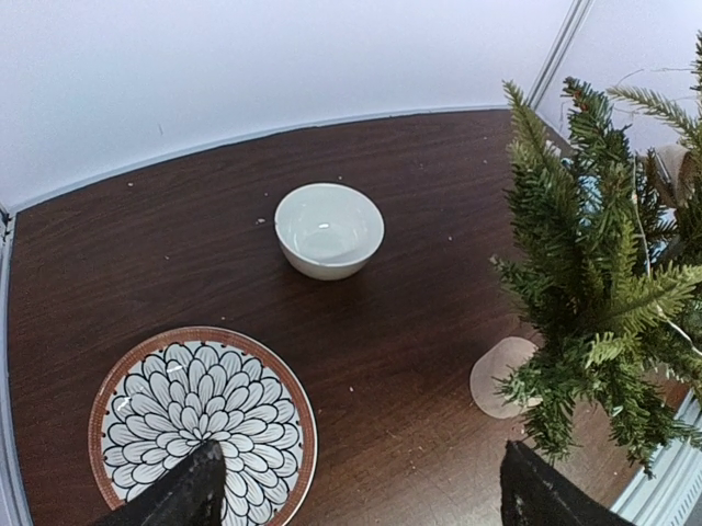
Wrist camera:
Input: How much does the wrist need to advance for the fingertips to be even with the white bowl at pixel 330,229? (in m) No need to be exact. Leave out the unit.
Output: 0.36
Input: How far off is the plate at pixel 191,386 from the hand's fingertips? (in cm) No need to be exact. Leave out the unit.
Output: 28
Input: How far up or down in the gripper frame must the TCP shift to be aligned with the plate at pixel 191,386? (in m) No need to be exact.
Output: 0.14 down
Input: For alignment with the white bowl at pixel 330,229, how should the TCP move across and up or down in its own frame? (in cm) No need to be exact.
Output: 4 left, 4 down
